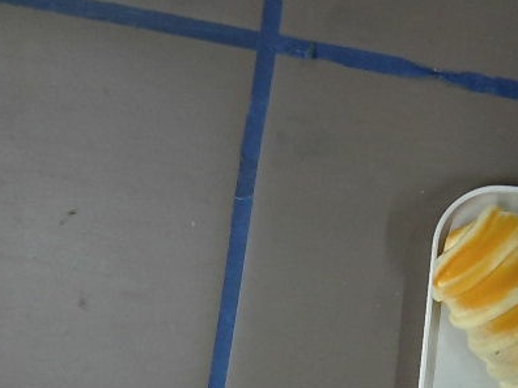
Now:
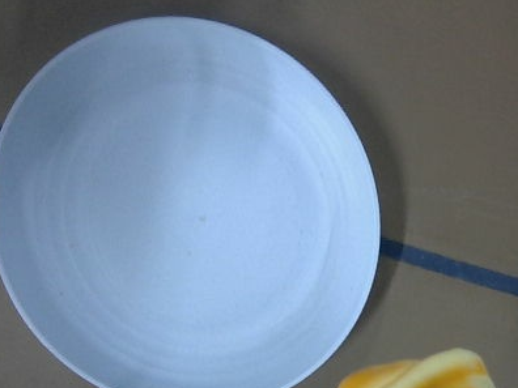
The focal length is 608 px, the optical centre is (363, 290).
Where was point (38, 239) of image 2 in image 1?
out of view
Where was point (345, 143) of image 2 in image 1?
out of view
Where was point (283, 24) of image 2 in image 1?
out of view
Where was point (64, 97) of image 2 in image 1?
out of view
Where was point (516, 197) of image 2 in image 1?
out of view
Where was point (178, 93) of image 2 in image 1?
out of view
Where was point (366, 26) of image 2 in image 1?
out of view
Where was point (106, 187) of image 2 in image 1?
out of view
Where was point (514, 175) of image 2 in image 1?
out of view
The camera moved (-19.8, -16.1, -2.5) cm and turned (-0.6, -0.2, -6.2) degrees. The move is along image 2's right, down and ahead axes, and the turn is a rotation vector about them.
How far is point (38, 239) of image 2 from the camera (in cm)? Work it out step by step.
In image 1: out of view, so can't triangulate
Depth ≈ 32.5 cm
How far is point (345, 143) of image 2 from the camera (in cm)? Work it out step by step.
In image 1: out of view, so can't triangulate
Depth ≈ 30.5 cm
